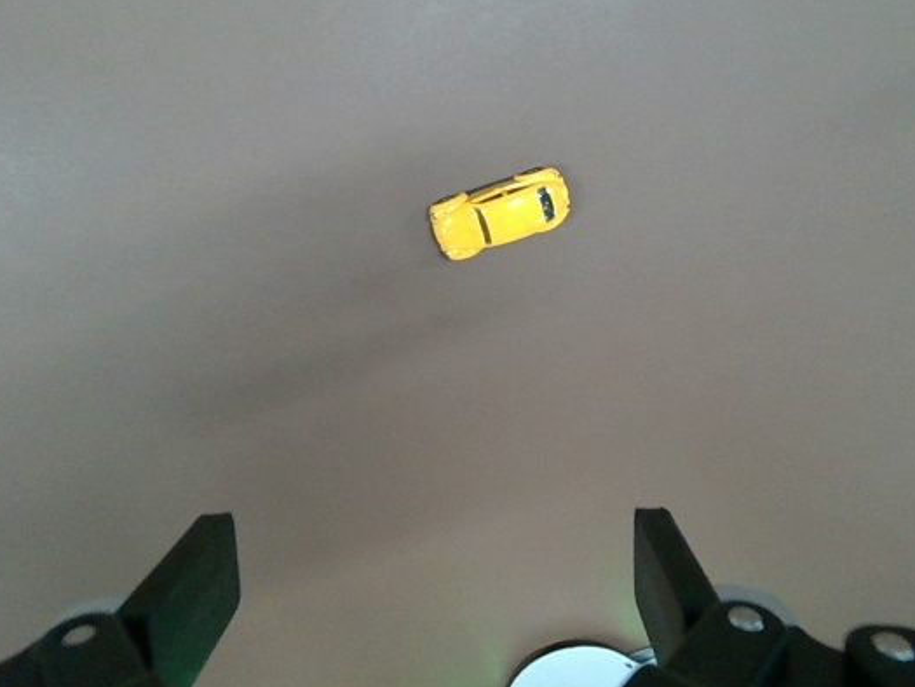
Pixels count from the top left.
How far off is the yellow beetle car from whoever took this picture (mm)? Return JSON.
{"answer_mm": 495}

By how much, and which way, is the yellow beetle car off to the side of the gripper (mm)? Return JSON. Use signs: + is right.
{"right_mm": 46}

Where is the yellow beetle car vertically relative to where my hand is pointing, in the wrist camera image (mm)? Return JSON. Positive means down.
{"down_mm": -73}

